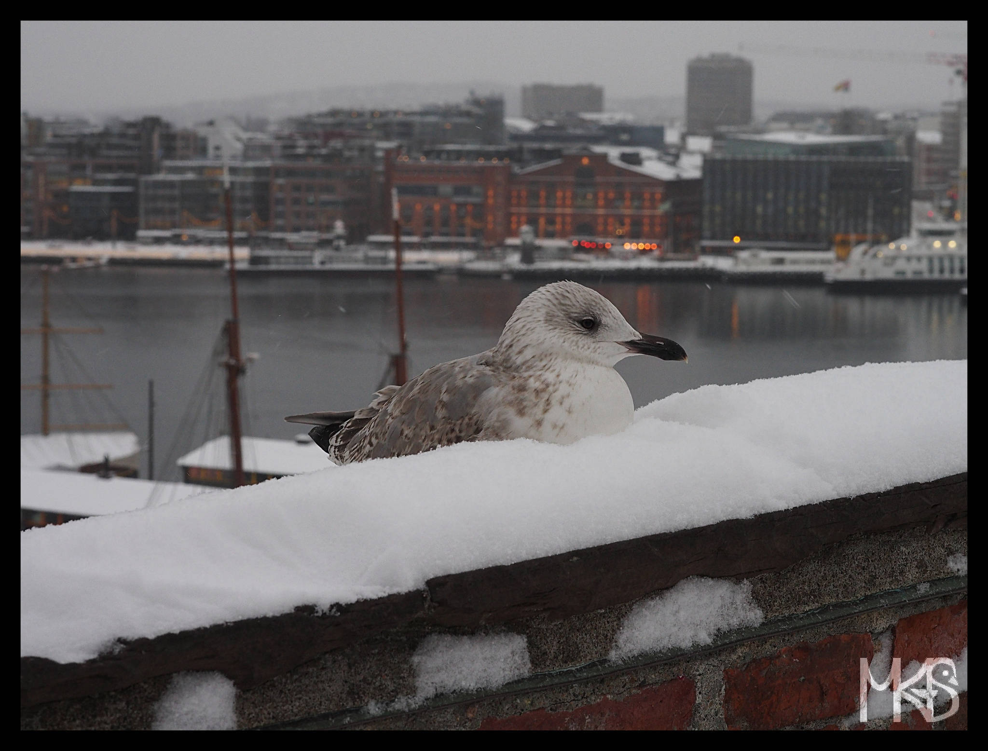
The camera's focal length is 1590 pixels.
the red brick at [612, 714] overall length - 22 centimetres
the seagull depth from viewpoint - 175 centimetres
